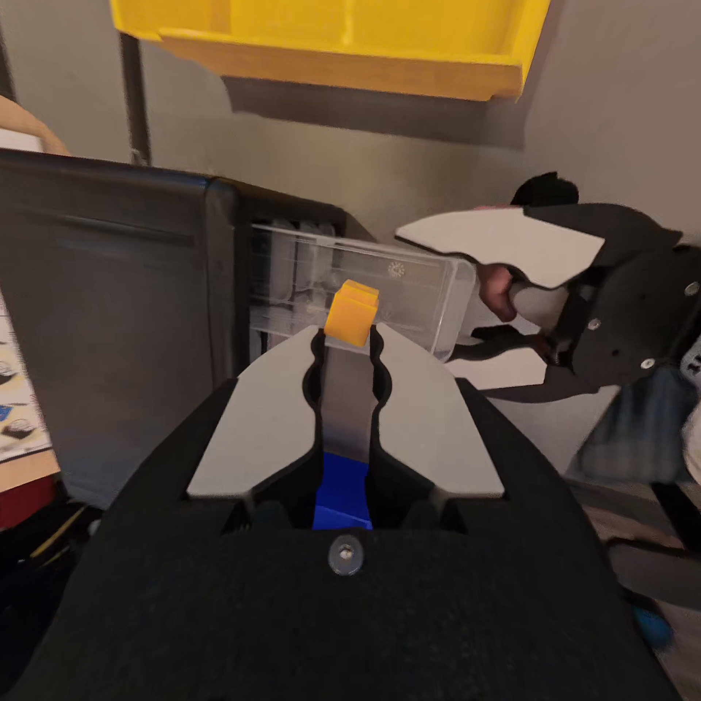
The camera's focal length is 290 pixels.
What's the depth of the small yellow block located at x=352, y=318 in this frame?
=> It's roughly 131 mm from the lens.
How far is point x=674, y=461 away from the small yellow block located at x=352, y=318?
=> Straight line: 563 mm.
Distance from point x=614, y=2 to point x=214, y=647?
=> The distance is about 413 mm.
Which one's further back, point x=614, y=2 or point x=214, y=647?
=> My answer is point x=614, y=2.
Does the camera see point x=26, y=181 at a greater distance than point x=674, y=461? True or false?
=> false
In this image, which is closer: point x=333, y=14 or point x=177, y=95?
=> Point x=333, y=14 is the nearer one.
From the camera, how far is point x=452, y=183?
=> Close to 286 mm.
